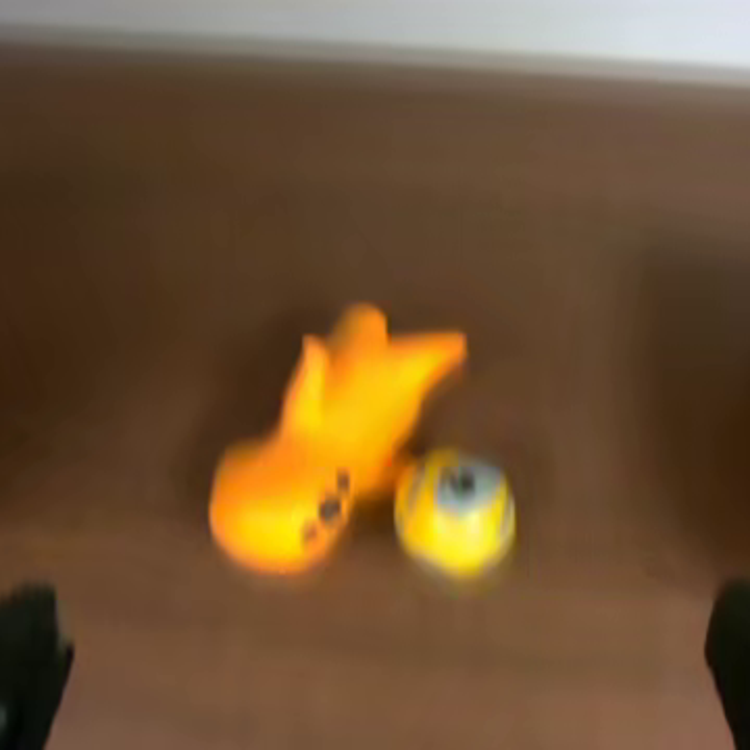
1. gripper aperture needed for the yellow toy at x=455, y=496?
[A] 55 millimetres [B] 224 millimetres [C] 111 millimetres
A
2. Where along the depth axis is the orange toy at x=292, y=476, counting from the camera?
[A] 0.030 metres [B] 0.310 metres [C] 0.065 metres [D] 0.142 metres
B
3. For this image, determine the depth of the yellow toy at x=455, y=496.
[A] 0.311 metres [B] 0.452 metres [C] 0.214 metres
A
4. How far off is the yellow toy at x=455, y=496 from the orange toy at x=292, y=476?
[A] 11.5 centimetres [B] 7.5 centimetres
B
